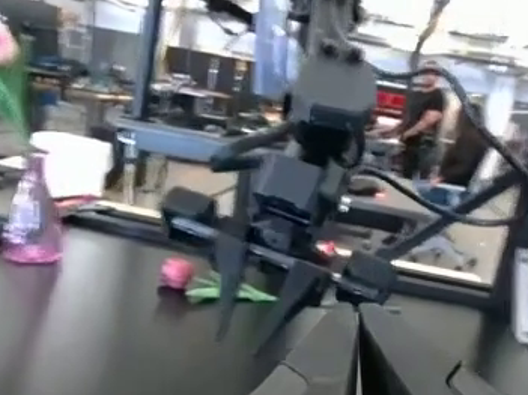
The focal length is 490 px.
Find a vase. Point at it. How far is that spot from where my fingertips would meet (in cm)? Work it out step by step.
Where the fingertips would meet: at (359, 323), depth ≈ 11.0 cm
Vase: at (33, 229), depth ≈ 62.2 cm
Ahead = object depth - fingertip depth = 62.2 - 11.0 = 51.2 cm
Right of the fingertips ≈ -37.1 cm
Down from the fingertips ≈ -3.2 cm
Straight-line distance = √(ahead² + right² + down²) = √(51.2² + (-37.1)² + (-3.2)²) = 63.3 cm
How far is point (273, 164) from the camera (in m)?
0.34
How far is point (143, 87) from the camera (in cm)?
118.9
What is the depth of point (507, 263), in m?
0.76
